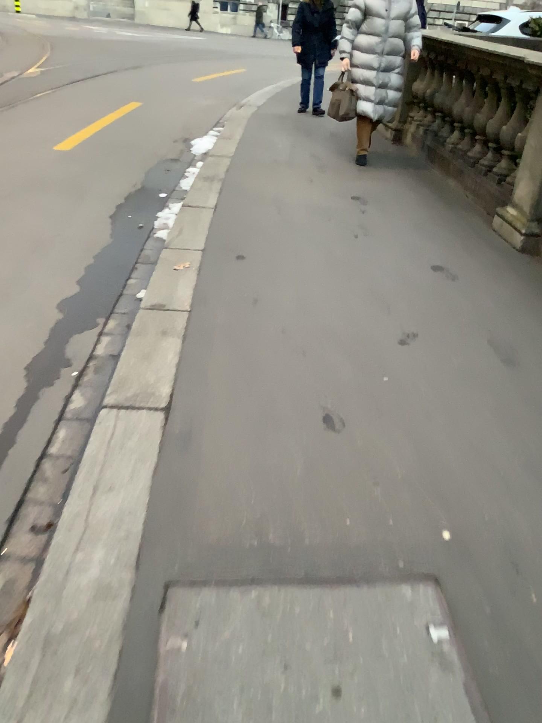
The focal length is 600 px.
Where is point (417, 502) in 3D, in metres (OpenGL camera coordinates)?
(0.46, -0.46, -1.84)

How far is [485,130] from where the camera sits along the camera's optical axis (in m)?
4.51

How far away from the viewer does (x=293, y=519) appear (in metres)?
1.75

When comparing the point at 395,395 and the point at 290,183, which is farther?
the point at 290,183

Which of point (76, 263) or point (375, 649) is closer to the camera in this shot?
point (375, 649)

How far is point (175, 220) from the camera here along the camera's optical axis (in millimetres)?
4027

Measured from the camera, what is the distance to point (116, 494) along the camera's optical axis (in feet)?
5.95

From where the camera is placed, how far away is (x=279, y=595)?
5.05 ft

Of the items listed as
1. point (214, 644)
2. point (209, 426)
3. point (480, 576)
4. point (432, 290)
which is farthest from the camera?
point (432, 290)

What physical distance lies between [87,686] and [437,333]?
209 centimetres

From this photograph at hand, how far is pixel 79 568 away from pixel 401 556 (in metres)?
0.88

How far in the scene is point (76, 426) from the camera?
7.23 feet

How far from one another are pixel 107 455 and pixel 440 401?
1262mm

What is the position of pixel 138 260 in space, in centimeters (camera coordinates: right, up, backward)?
(-78, 56, -354)

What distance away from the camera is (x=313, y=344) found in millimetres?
2635

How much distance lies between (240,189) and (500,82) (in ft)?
6.64

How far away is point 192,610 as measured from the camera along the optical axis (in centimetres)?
149

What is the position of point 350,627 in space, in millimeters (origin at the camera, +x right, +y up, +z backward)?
(198, -676, -1474)

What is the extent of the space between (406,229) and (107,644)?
3.35 meters

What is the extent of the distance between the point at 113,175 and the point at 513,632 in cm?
453

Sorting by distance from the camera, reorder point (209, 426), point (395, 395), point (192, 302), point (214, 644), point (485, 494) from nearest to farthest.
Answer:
point (214, 644) < point (485, 494) < point (209, 426) < point (395, 395) < point (192, 302)

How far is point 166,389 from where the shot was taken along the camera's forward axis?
229cm
